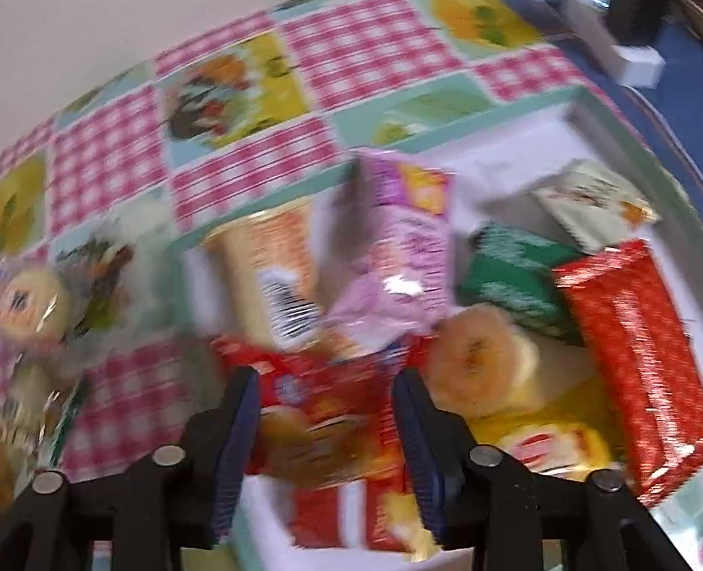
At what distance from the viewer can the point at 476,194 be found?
0.239m

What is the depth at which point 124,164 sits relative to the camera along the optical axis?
0.965ft

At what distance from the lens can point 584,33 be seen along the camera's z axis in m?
0.285

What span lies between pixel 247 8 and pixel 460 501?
425 millimetres

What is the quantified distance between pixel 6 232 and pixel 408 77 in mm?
387

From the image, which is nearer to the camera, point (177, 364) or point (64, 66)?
point (177, 364)

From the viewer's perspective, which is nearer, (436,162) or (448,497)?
(448,497)

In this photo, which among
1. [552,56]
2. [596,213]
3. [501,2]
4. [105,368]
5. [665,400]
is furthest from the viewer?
[501,2]

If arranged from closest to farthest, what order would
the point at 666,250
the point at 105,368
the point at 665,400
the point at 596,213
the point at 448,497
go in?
the point at 448,497 < the point at 665,400 < the point at 596,213 < the point at 666,250 < the point at 105,368

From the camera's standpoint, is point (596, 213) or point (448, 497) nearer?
point (448, 497)

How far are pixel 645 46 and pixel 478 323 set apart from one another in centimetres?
29.1

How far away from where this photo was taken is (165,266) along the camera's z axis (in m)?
0.255

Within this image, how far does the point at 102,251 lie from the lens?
0.877 feet

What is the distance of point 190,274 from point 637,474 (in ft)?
0.840

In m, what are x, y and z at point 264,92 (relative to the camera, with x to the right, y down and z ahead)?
(-0.066, -0.151, 0.298)

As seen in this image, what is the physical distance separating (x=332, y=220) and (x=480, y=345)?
0.117 meters

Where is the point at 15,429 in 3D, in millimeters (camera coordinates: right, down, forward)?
(-246, 112, 223)

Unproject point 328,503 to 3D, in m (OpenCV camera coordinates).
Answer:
(-0.009, 0.094, 0.164)

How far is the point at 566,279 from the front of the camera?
6.71 inches

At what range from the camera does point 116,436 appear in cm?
21.5

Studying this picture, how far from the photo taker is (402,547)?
0.519 ft

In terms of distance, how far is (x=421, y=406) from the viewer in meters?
0.097

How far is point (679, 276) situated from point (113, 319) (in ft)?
1.188
